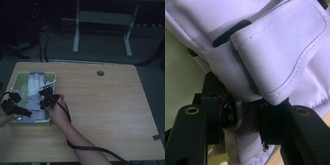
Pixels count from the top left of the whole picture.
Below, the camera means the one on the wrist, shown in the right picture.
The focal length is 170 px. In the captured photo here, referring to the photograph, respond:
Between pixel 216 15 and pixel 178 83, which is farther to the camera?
pixel 178 83

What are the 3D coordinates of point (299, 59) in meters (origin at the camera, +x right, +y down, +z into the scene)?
(0.023, -0.011, 0.080)

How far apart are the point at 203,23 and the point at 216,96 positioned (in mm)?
33

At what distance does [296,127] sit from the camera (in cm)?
6.8

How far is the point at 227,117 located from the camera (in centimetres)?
8.3

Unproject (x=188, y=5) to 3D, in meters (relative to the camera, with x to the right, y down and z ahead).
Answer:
(-0.025, -0.032, 0.067)

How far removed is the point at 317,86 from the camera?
9.8 cm

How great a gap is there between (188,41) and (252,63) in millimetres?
32

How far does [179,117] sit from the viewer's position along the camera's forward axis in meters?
0.064

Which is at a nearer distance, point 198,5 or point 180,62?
point 198,5

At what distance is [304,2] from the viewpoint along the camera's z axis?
83mm

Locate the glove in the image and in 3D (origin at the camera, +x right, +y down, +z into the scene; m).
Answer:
(278, 44), at (0.013, -0.016, 0.075)

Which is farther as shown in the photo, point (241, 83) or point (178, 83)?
point (178, 83)

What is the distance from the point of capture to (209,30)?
73mm

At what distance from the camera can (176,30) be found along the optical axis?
0.074m

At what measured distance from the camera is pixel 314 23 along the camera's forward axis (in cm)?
8.6

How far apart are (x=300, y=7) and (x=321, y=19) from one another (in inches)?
0.53
